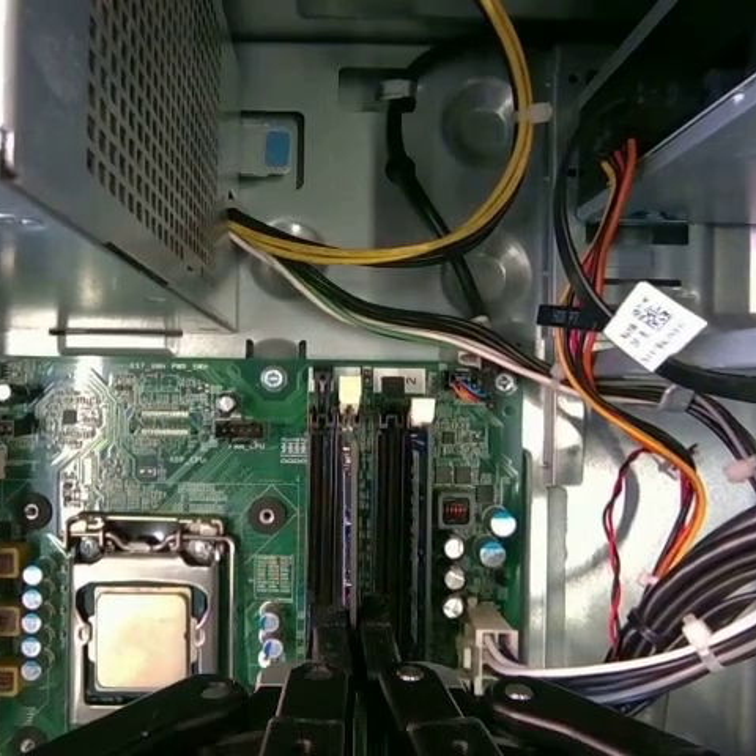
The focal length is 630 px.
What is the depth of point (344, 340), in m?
0.204
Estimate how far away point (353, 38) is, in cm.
20.6
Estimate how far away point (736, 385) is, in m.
0.122
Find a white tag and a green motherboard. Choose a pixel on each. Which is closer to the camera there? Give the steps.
White tag: pixel (651, 326), depth ≈ 11.8 cm
Green motherboard: pixel (52, 539), depth ≈ 19.6 cm
Compare the depths: 11.8 < 19.6
Answer: white tag
